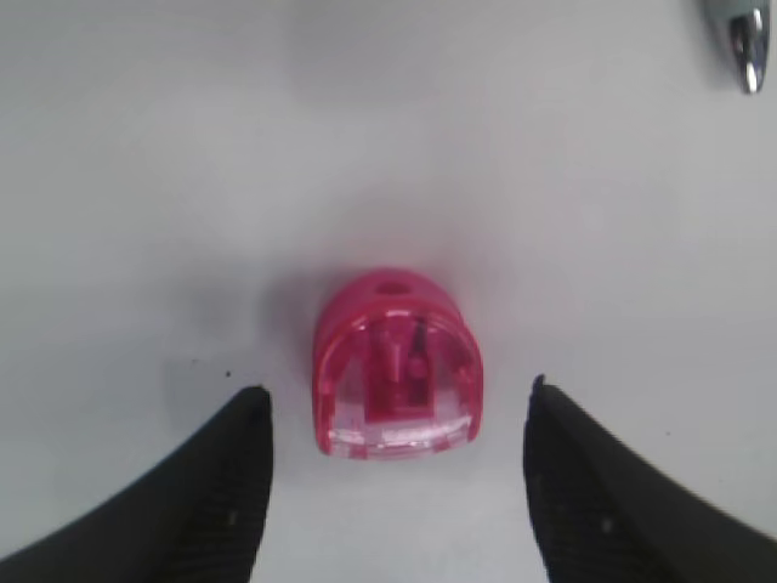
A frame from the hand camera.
How do I reposition the tool tip sideways and up or down so it's aimed at the pink sharpener located at x=396, y=364? Use a full sentence.
Answer: In its own frame, the gripper should go toward the pink sharpener located at x=396, y=364 by 0.1 centimetres left and 1.2 centimetres up.
